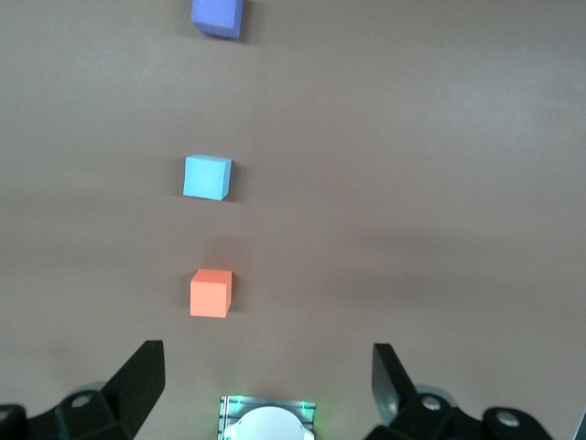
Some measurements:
Looking through the camera, the surface at (417,154) is about 60.7 centimetres away.
In the comparison between the surface at (502,16) and the surface at (478,250), the closer to the camera is the surface at (502,16).
The depth at the surface at (161,204) is 61.7 centimetres.
Going straight from the surface at (268,125) to the surface at (375,169) covers 19.7 centimetres.
